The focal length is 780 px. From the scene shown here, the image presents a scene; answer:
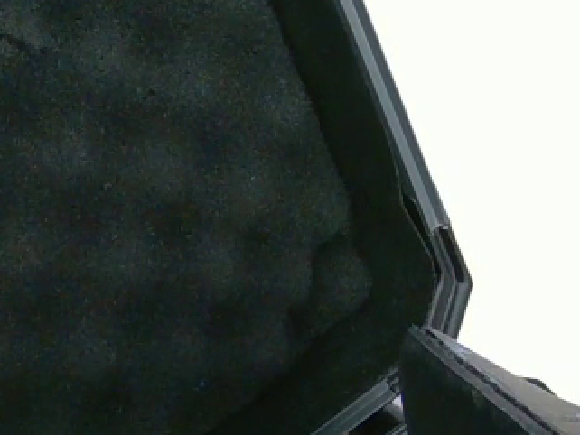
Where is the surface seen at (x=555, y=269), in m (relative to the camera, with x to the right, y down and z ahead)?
(0.079, 0.016, 0.251)

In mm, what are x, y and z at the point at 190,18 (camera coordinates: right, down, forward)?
(-20, -39, 154)

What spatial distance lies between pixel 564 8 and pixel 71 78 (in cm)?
22.2

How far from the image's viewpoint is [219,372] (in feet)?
0.535

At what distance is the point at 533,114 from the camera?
0.282m

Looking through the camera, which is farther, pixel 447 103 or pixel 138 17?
pixel 447 103

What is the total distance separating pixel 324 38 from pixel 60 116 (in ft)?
0.175

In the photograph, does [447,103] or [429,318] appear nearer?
[429,318]

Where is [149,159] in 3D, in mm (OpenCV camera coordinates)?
(-28, -11, 153)

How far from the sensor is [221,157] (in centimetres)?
15.9

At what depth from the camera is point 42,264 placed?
0.473 feet

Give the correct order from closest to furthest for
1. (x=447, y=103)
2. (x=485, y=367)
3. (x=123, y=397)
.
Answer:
(x=485, y=367)
(x=123, y=397)
(x=447, y=103)

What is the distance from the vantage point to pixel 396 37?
294 mm

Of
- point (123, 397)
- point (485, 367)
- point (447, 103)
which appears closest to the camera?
point (485, 367)

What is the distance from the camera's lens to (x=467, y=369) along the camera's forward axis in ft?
0.418

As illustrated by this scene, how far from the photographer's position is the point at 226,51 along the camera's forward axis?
15.8 centimetres

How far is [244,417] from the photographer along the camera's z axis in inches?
6.51

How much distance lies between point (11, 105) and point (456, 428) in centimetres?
9.6

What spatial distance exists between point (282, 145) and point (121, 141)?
3.4 cm

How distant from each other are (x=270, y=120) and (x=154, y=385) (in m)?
0.059

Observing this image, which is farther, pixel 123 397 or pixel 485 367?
pixel 123 397

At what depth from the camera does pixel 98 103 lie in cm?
14.8

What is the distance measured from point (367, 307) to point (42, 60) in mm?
86
